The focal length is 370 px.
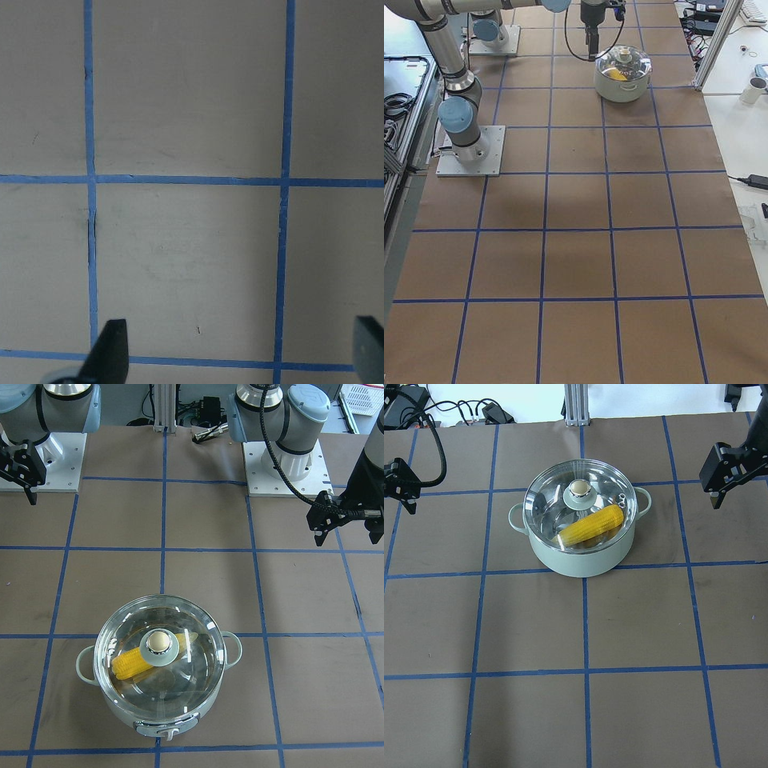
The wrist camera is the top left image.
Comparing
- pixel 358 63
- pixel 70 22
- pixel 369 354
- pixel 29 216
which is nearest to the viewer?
pixel 369 354

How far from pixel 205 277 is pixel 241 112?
0.208m

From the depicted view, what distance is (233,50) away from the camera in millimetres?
432

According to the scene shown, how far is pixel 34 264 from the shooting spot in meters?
0.487

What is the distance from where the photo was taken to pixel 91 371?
11.2 cm

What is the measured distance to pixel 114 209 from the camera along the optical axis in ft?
1.536

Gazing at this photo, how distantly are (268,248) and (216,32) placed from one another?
0.266 metres

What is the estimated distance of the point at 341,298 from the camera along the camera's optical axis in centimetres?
45.0

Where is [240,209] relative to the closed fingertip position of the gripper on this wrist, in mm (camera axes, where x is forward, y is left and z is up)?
(292, -40, 36)

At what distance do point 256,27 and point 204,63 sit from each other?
0.073 meters

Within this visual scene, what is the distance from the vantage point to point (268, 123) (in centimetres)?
43.7

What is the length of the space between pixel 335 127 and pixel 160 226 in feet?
0.796

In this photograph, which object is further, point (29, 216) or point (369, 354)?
point (29, 216)

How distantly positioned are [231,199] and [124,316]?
20.6cm

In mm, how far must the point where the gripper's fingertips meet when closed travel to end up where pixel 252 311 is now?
323

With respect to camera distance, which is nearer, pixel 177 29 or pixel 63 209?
pixel 177 29

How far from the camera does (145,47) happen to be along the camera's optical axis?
44.2 cm

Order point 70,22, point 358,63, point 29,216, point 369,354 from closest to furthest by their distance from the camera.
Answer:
point 369,354 < point 358,63 < point 70,22 < point 29,216

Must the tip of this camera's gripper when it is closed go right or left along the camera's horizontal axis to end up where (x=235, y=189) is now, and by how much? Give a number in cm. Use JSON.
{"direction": "right", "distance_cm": 3.4}

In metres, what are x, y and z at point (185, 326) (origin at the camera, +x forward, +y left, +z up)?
(0.475, 0.009, -0.173)

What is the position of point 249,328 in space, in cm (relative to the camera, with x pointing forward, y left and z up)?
(46.7, -7.3, -17.3)

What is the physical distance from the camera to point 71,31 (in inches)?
17.70

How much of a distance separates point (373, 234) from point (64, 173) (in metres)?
0.386

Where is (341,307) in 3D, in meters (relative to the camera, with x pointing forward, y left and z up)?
(0.451, -0.186, -0.144)

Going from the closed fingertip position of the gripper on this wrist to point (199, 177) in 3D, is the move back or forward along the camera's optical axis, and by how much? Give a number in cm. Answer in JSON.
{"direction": "forward", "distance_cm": 29.3}

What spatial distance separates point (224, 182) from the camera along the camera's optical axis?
450 millimetres
